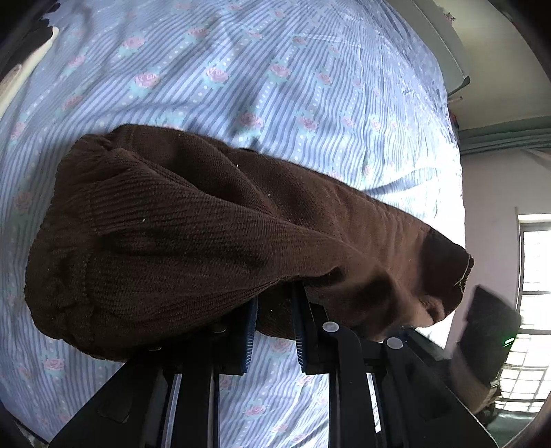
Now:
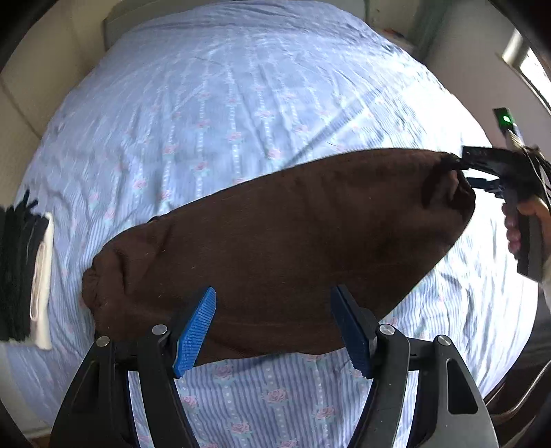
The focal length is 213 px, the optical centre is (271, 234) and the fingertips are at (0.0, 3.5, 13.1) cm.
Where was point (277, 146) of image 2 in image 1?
[374, 168]
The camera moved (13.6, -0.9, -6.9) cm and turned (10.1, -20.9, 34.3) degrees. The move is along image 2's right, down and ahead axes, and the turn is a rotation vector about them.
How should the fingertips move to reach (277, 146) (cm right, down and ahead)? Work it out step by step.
Same point in image 1: (374, 168)
Lens distortion: noticeable, but triangulation still works here
With the camera's turn undone = (374, 168) rotated by (-10.1, 20.9, -34.3) degrees = (417, 117)
Disparity in x = 417 - 277 = 140 px
Pixels from centre = 417 - 271 = 146 px
Depth = (focal length * move right - pixels from centre * move ahead) / disparity = (213 * 13.6 - 146 * (-6.9)) / 140 = (2896.8 - (-1007.4)) / 140 = 3904.2 / 140 = 27.9 cm
Right of the camera ~ 0.8 cm
Down from the camera ~ -12.3 cm
Offset = (right, down, depth) - fingertips = (0.8, -12.3, 27.9) - (0.0, 3.5, 13.1) = (0.8, -15.8, 14.8) cm
Between the fingers? no
